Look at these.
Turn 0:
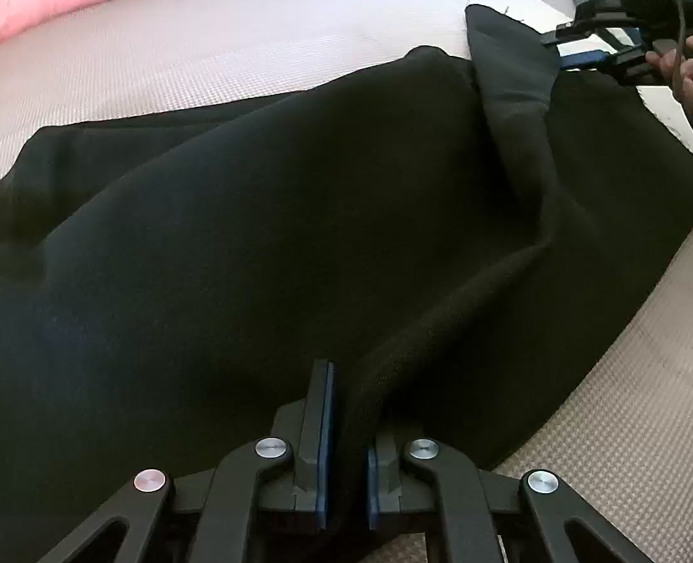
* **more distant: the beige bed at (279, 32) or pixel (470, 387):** The beige bed at (279, 32).
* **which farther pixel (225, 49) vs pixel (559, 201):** Pixel (225, 49).
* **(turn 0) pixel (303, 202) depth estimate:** 14.1 centimeters.
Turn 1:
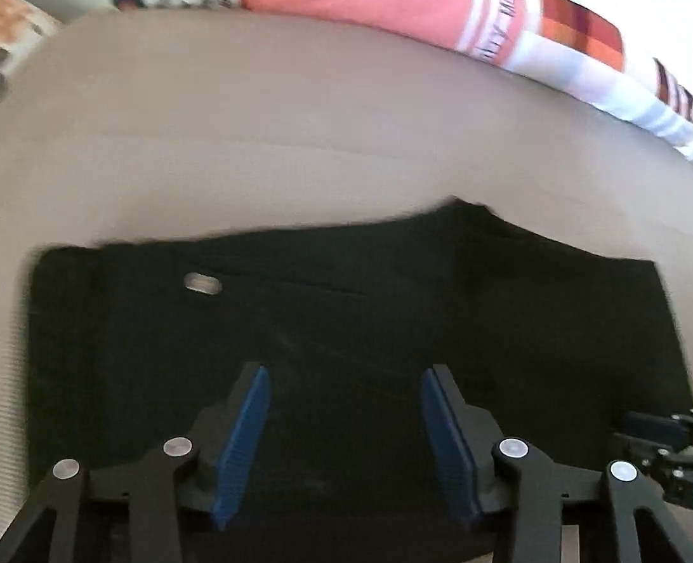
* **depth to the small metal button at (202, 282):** 21.3 centimeters.
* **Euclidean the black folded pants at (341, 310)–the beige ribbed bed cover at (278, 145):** 15.3 centimeters.
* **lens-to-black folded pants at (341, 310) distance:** 23.2 centimeters.
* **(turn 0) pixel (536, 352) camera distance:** 13.4 centimeters.
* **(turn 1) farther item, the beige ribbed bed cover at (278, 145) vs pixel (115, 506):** The beige ribbed bed cover at (278, 145).
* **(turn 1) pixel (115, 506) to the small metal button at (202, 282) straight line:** 16.1 centimeters.
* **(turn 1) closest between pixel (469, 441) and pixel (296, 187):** Pixel (469, 441).
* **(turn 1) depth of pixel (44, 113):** 26.3 centimeters.
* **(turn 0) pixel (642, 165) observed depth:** 20.7 centimeters.
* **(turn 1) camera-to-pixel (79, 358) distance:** 16.8 centimeters.
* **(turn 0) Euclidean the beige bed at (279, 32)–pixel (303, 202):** 21.0 centimeters.
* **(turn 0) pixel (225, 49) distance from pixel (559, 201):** 24.3 centimeters.
